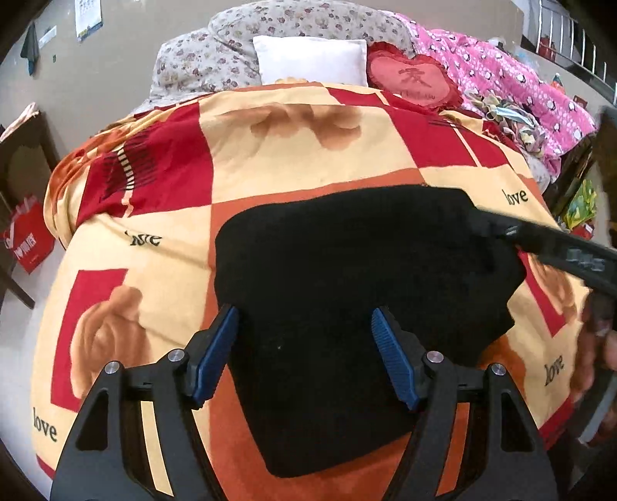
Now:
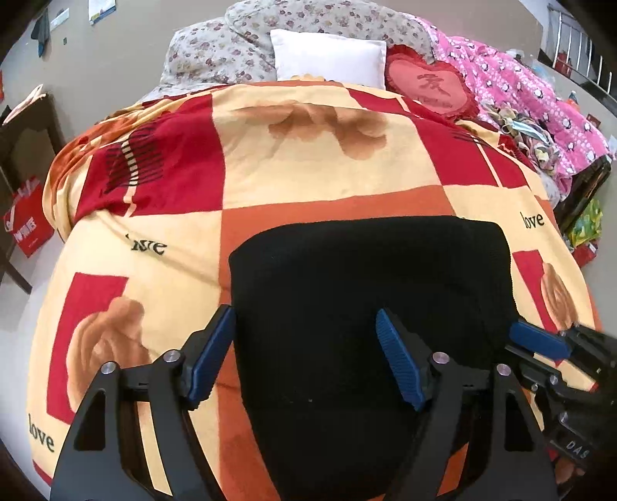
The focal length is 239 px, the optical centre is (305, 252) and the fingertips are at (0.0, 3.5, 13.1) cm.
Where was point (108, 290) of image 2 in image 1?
[109, 282]
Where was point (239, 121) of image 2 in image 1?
[223, 124]
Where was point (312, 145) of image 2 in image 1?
[292, 140]
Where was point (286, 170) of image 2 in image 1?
[268, 165]
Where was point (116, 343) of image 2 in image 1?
[117, 327]
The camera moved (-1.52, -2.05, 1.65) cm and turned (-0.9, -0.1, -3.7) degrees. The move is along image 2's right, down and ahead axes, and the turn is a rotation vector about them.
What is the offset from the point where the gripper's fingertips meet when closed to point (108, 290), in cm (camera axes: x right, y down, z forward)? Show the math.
In image 1: (109, 282)
Lens distortion: too large to triangulate
Depth by eye: about 15.7 cm
Right of the camera: about -17.7 cm
Down from the camera: about 3.4 cm
From the fingertips = (right, down, depth) - fingertips = (-17.7, 3.4, 15.7) - (0.0, 3.5, 13.1) = (-17.7, -0.1, 2.6) cm
If I closed now, would that point be between the fingertips? no
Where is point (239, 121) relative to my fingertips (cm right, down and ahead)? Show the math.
In image 1: (223, 124)
Lens distortion: too large to triangulate
Depth by eye: about 23.5 cm
Right of the camera: about -7.6 cm
Down from the camera: about -15.0 cm
From the fingertips = (right, down, depth) - fingertips = (-7.6, -15.0, 23.5) - (0.0, 3.5, 13.1) = (-7.6, -18.5, 10.4) cm
If I closed now, would that point be between the fingertips? no
